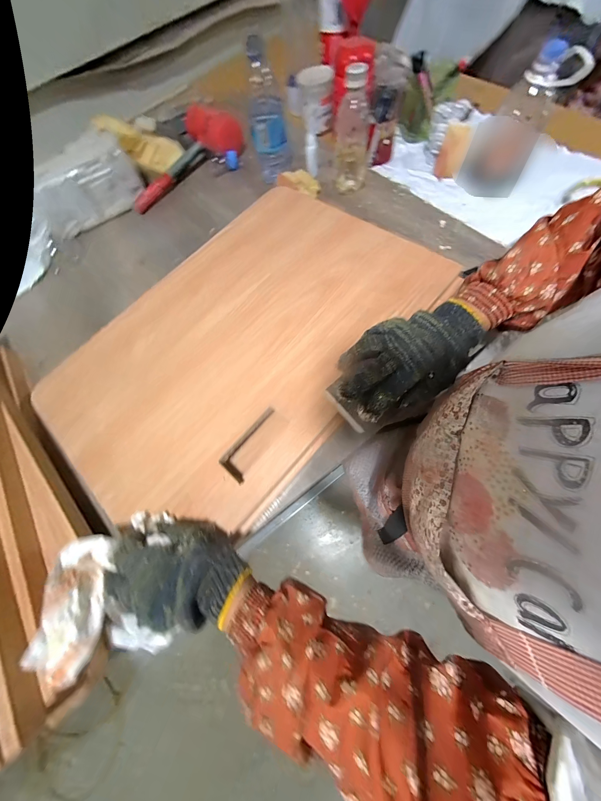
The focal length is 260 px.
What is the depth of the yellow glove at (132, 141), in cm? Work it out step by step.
Edges: (92, 123), (181, 156)
Real size: about 21.9 cm
Apparent size = sqrt((181 - 92)^2 + (156 - 123)^2) = 95 px
Depth = focal length * real size / apparent size = 260 * 21.9 / 95 = 59.9 cm
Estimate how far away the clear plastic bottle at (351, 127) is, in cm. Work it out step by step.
Edges: (351, 63), (351, 191)
Real size: about 23.5 cm
Apparent size = 191 - 63 = 128 px
Depth = focal length * real size / apparent size = 260 * 23.5 / 128 = 47.7 cm
